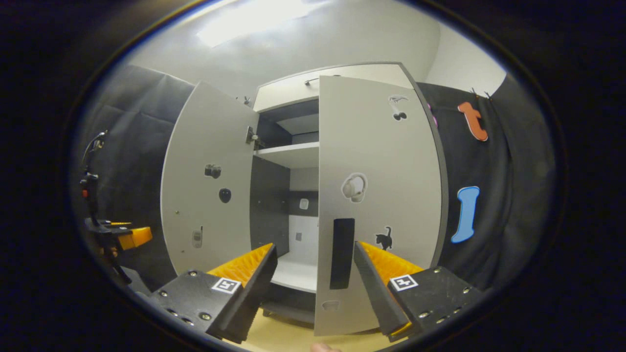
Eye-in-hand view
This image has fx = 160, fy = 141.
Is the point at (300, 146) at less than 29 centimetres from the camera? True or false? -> false
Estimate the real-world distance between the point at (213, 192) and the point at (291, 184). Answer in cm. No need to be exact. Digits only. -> 41
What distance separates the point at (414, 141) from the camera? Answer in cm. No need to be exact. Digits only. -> 25
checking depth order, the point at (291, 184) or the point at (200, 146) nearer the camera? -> point at (200, 146)
